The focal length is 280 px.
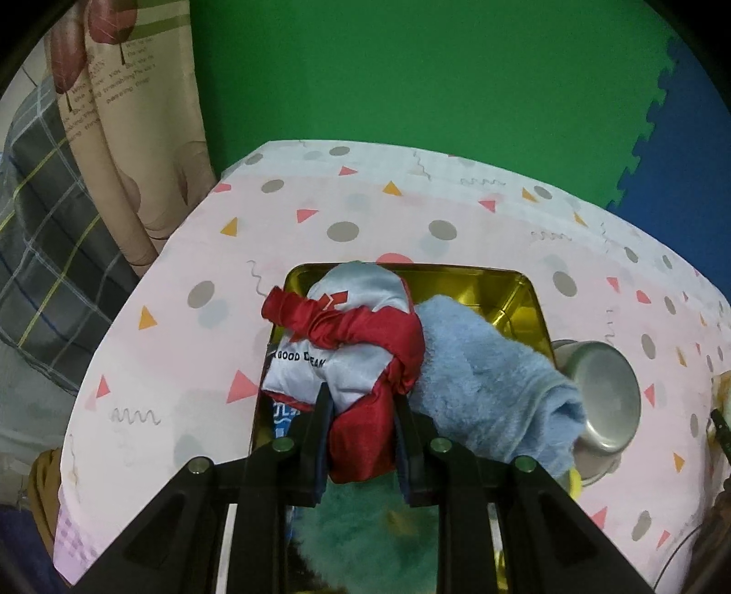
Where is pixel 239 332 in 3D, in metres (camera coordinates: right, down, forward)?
(-0.098, 0.015, 0.212)

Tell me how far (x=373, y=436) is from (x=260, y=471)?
3.9cm

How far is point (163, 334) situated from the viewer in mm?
214

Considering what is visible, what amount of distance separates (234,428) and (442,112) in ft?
1.488

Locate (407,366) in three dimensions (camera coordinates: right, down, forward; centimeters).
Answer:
(1.7, 1.9, 10.0)

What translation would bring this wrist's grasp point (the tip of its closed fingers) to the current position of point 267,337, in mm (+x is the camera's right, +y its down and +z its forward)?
(-72, -17, 79)

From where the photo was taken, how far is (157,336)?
21.3 centimetres

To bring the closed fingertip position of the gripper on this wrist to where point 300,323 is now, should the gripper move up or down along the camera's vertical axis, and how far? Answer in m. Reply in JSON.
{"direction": "up", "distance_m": 0.031}

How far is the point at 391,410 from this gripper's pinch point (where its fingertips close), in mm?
40

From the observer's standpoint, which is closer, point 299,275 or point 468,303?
point 299,275

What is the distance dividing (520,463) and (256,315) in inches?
8.25

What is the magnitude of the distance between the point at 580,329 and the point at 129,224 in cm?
58.2

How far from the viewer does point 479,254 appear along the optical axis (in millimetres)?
253

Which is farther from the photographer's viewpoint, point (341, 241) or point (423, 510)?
point (341, 241)

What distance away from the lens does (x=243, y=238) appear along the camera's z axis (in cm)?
27.3

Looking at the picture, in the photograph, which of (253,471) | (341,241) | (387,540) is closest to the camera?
(253,471)

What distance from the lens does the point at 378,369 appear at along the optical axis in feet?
0.312

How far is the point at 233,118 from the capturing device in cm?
40.4

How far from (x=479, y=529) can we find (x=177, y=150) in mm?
538

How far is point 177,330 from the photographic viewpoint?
0.216 meters

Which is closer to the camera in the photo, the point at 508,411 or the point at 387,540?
the point at 508,411

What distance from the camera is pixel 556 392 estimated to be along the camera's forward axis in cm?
7.8

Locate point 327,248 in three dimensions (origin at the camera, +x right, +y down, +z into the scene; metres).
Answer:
(-0.031, -0.062, 0.257)

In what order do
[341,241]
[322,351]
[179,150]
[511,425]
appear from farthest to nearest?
[179,150], [341,241], [322,351], [511,425]

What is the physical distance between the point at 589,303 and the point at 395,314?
0.807 ft

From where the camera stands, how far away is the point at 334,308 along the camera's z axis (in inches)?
4.84

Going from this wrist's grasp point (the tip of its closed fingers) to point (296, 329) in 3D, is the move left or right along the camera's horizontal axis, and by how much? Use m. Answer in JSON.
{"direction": "left", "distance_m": 0.028}
